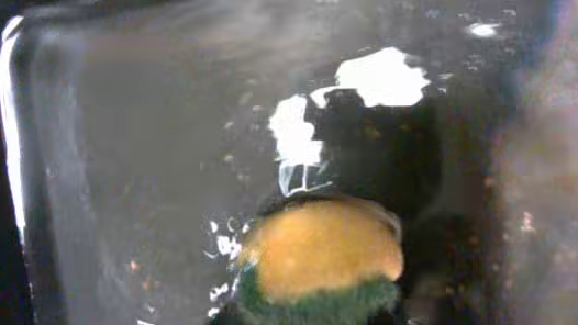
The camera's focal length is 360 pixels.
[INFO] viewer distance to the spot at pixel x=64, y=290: 10.7 cm
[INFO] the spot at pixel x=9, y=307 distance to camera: 10.2 cm
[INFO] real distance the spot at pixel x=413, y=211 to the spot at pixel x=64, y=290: 10.3 cm
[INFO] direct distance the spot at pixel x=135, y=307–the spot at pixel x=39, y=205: 4.1 cm
